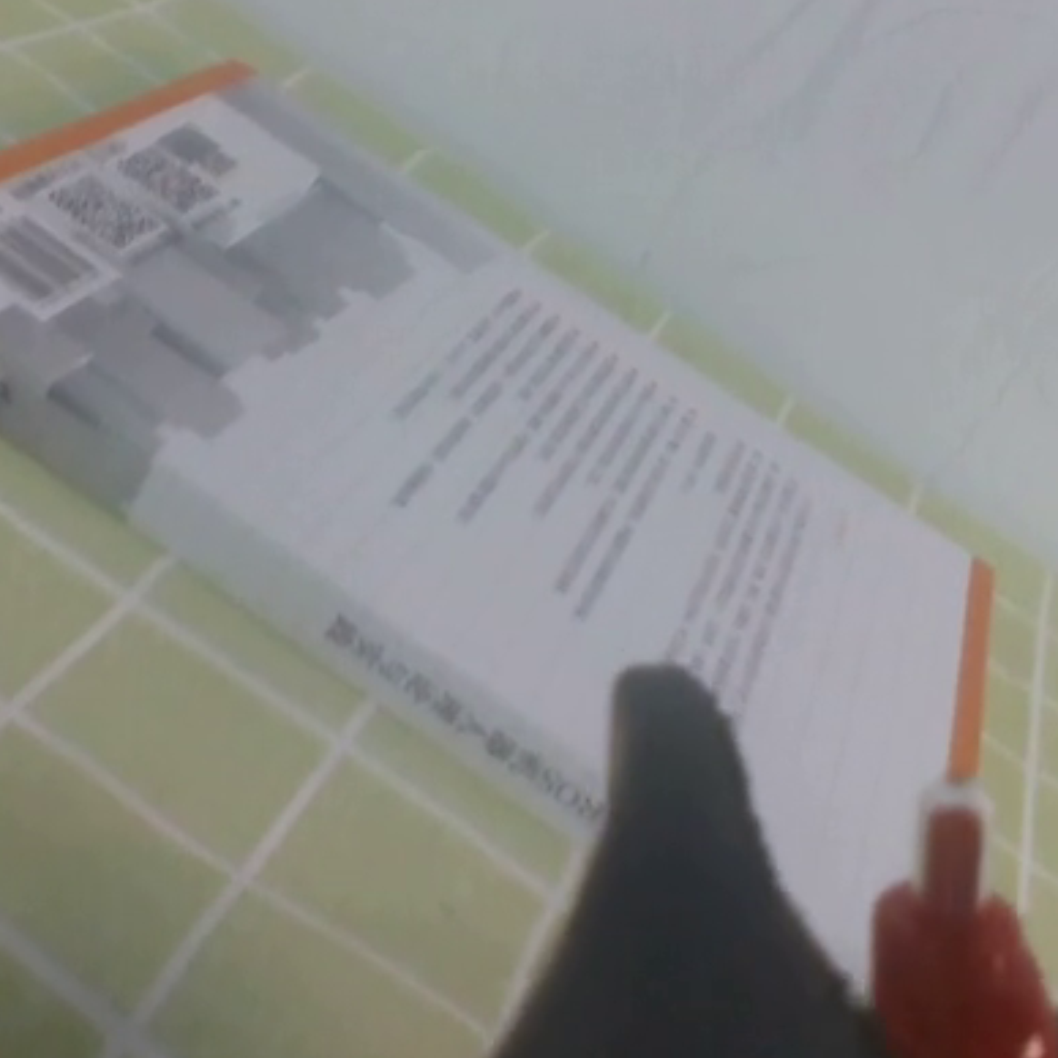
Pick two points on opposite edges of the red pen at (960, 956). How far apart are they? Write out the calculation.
Real span ≈ 1.3 cm
Edge pixels: (873, 985), (1023, 936)
Apparent span = √((1023 - 873)² + (985 - 936)²) = 158 px
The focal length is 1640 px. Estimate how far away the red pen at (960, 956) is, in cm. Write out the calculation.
Depth = focal length · real span / apparent span = 1640 · 1.3 / 158 = 13.5 cm
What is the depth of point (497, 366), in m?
0.41
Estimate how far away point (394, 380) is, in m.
0.39
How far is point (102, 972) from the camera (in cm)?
24.5
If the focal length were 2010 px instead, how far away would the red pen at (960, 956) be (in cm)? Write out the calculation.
Depth = focal length · real span / apparent span = 2010 · 1.3 / 158 = 16.5 cm
